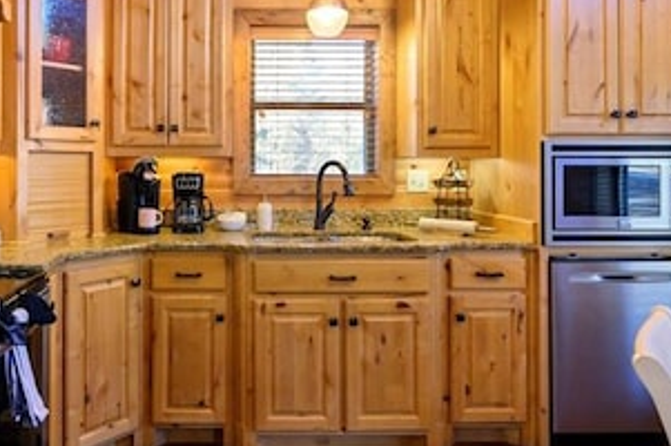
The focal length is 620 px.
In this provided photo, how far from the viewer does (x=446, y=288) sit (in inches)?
116

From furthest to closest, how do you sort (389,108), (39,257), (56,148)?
1. (389,108)
2. (56,148)
3. (39,257)

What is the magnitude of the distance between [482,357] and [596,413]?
54 cm

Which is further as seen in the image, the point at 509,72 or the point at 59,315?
the point at 509,72

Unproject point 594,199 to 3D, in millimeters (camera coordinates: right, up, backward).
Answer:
(1113, 124, -3013)

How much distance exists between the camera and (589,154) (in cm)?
300

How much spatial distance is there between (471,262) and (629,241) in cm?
69

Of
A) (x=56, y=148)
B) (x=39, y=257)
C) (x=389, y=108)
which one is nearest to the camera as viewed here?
(x=39, y=257)

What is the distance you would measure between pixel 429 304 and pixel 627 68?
139cm

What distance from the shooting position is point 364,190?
11.7 ft

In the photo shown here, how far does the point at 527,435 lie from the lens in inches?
121

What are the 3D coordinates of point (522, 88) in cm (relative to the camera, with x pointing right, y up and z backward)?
(85, 65, -307)

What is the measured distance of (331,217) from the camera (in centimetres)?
346

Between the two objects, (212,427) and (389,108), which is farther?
(389,108)

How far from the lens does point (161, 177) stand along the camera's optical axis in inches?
128

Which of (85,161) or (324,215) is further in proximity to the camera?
(324,215)

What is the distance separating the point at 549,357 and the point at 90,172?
7.34 ft

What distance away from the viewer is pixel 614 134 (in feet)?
9.89

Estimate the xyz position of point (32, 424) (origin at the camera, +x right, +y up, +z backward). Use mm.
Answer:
(-866, -572, -1682)

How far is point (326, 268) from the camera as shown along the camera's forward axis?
2774 mm

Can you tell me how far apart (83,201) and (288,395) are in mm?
1276

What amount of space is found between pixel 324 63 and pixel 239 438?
6.65 feet

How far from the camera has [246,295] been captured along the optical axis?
2.72 meters
